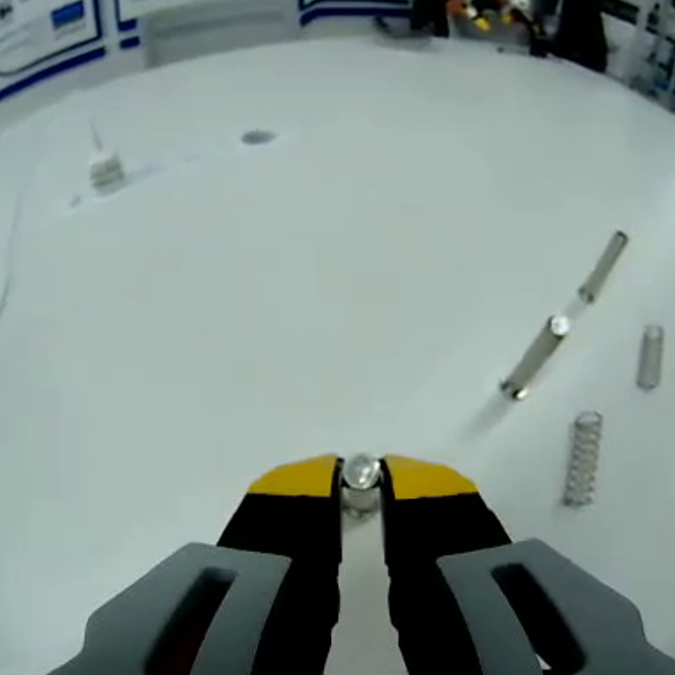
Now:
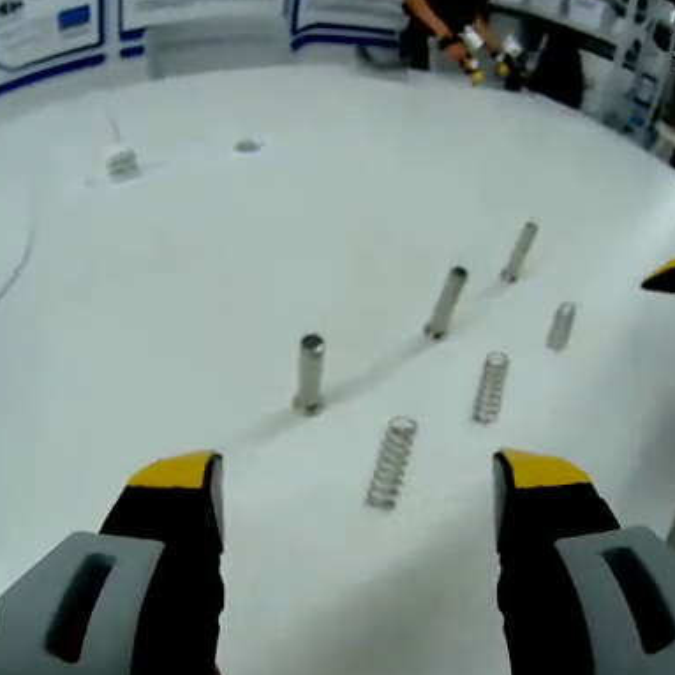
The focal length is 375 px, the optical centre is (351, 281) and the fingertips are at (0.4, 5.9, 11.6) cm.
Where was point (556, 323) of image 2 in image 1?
[644, 352]
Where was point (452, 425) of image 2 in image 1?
[538, 514]
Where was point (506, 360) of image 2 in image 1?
[599, 419]
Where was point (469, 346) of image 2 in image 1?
[548, 397]
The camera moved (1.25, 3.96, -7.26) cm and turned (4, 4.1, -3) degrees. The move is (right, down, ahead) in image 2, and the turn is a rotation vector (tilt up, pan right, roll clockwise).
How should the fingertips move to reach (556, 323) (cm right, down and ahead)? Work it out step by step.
In image 1: (644, 352)
Lens distortion: too large to triangulate
Estimated depth ≈ 27.7 cm
Right of the camera ≈ 17.0 cm
Down from the camera ≈ 3.5 cm
Offset = (right, down, depth) − fingertips = (17.0, 3.5, 27.7) − (0.4, 5.9, 11.6) = (16.6, -2.4, 16.1) cm
Between the fingers? no
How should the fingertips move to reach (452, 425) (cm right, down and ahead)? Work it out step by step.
In image 1: (538, 514)
Lens distortion: too large to triangulate
Estimated depth ≈ 21.0 cm
Right of the camera ≈ 6.1 cm
Down from the camera ≈ 8.7 cm
Offset = (right, down, depth) − fingertips = (6.1, 8.7, 21.0) − (0.4, 5.9, 11.6) = (5.7, 2.8, 9.4) cm
Between the fingers? no
